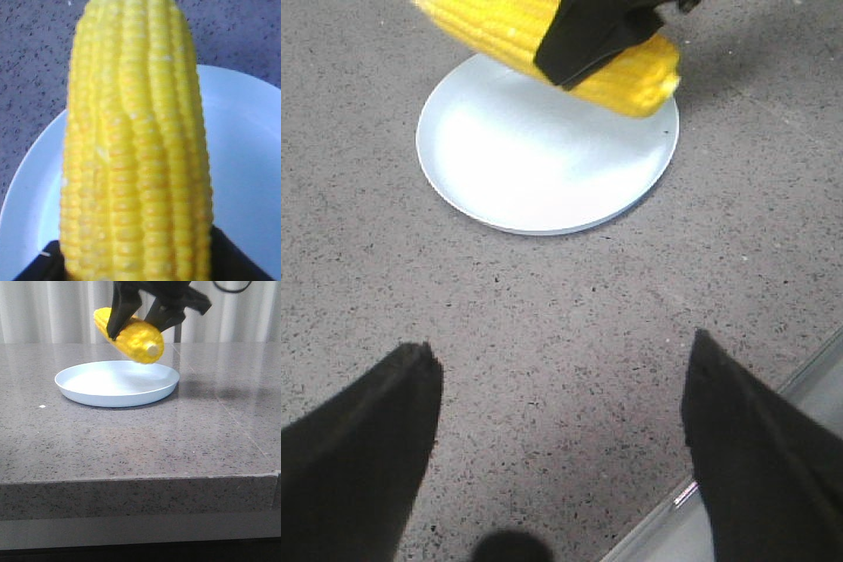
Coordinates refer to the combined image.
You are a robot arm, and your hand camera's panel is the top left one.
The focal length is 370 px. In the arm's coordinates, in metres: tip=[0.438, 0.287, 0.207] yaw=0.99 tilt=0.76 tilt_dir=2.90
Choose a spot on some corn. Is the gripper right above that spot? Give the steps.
Corn: at (134, 166)
Where the gripper would land: (141, 266)
Gap right in the image ≈ 0.009 m
Gap up in the image ≈ 0.020 m
Image right, in the arm's axes = (cos(yaw), sin(yaw)) = (cos(0.99), sin(0.99)) = (0.549, 0.836)
Image up, in the arm's axes = (-sin(yaw), cos(yaw)) = (-0.836, 0.549)
Move = gap right × image right + gap up × image up = 0.009 × (0.549, 0.836) + 0.020 × (-0.836, 0.549) = (-0.012, 0.019) m
Goal = tip + move = (0.438, 0.287) + (-0.012, 0.019) = (0.426, 0.306) m
Length of the move = √((-0.012)² + 0.019²) = 0.022 m
Lined up (within 0.02 m)? 0.022 ≥ 0.02, so no
